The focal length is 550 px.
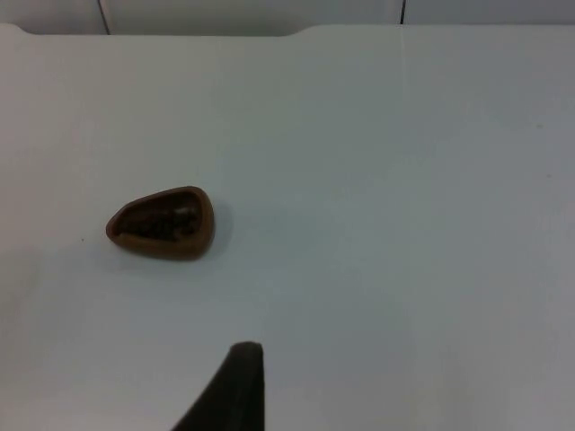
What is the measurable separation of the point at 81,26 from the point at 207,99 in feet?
0.84

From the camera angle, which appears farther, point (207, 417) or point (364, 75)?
point (364, 75)

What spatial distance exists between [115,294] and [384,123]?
32.9 centimetres

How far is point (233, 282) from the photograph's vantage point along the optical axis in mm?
468

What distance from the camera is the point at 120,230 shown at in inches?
19.16

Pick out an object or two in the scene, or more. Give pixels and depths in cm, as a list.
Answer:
- cup [163,222]: 50.8 cm

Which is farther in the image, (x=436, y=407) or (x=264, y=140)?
(x=264, y=140)

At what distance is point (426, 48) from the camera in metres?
0.68

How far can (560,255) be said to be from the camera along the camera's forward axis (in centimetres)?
47.4

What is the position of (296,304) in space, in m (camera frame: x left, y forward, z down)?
(-0.009, 0.452, 0.061)

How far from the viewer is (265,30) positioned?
74.3 cm

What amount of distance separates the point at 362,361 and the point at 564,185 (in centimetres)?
27.4

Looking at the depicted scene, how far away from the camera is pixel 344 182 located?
21.23 inches

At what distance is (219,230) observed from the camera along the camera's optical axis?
19.91 inches

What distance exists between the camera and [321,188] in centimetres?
53.6

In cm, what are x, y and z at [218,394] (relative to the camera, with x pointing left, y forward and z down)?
(1.1, 9.3, 2.8)

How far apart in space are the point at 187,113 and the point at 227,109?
1.79 inches

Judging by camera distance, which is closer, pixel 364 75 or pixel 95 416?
pixel 95 416
